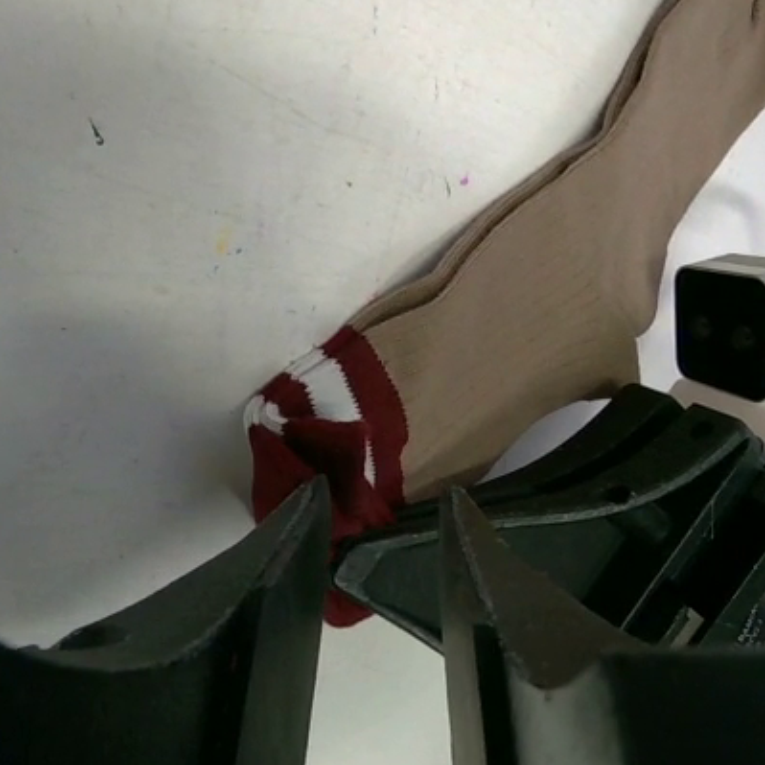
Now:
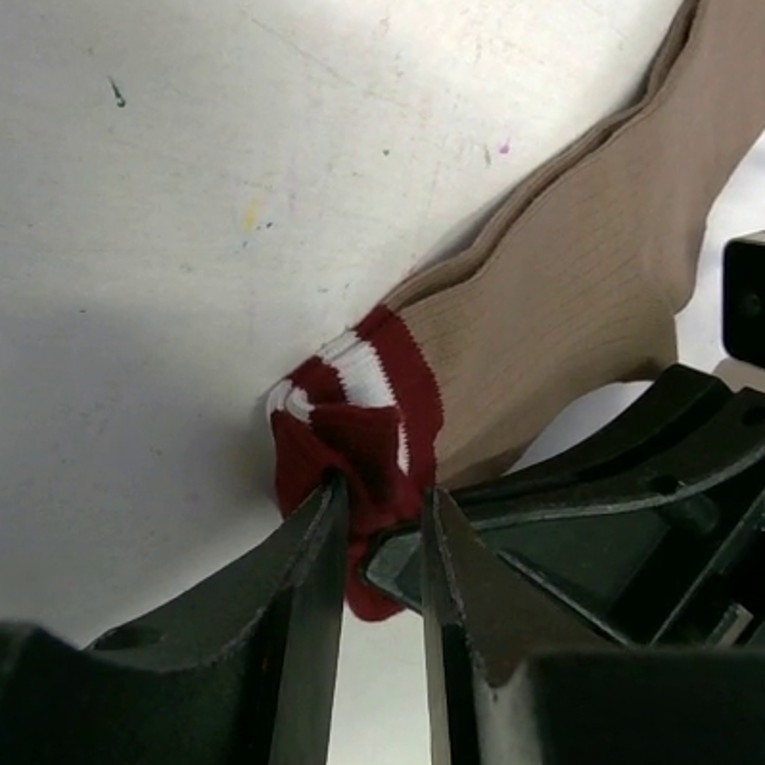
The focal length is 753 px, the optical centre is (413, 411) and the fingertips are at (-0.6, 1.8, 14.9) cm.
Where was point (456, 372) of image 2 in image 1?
[420, 389]
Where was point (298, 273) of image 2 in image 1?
[266, 295]
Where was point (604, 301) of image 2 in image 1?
[566, 324]
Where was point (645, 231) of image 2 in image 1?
[603, 257]
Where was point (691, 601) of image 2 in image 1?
[644, 605]
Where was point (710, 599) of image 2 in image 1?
[662, 603]
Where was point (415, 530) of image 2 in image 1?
[385, 536]
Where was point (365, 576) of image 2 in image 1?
[333, 581]
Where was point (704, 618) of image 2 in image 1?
[657, 621]
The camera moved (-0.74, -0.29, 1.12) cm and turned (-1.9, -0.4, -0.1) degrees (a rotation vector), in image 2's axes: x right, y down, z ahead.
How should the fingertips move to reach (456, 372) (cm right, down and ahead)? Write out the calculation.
Same point in image 1: (420, 389)
Lens distortion: small
With the camera's turn undone = (420, 389) rotated by (1.9, 0.4, 0.1) degrees = (425, 364)
Parallax in x = 425 − 456 = -31 px
Pixels from centre = 425 − 413 = 12 px
Depth = (focal length × move right − pixels from centre × move ahead) ÷ parallax = (753 × (-0.74) − 12 × 1.12) ÷ (-31) = (-557.22 − 13.44) ÷ (-31) = -570.66 ÷ (-31) = 18.4 cm
Right of the camera = (x − centre x) × depth ÷ focal length = (456 − 413) × 18.4 ÷ 753 = 1.1 cm
Down from the camera = (y − centre y) × depth ÷ focal length = (372 − 411) × 18.4 ÷ 753 = -1.0 cm
From the fingertips = (right, down, depth) − fingertips = (1.1, -1.0, 18.4) − (-0.6, 1.8, 14.9) = (1.7, -2.8, 3.5) cm
Between the fingers? no
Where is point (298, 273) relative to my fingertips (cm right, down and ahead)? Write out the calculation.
Same point in image 1: (266, 295)
Lens distortion: small
With the camera's turn undone = (266, 295) rotated by (1.9, 0.4, 0.1) degrees = (271, 269)
Parallax in x = 271 − 298 = -27 px
Pixels from centre = 271 − 413 = -142 px
Depth = (focal length × move right − pixels from centre × move ahead) ÷ parallax = (753 × (-0.74) − (-142) × 1.12) ÷ (-27) = (-557.22 − (-159.04)) ÷ (-27) = -398.18 ÷ (-27) = 14.7 cm
Right of the camera = (x − centre x) × depth ÷ focal length = (298 − 413) × 14.7 ÷ 753 = -2.2 cm
Down from the camera = (y − centre y) × depth ÷ focal length = (273 − 411) × 14.7 ÷ 753 = -2.7 cm
From the fingertips = (right, down, depth) − fingertips = (-2.2, -2.7, 14.7) − (-0.6, 1.8, 14.9) = (-1.6, -4.5, -0.2) cm
Between the fingers? no
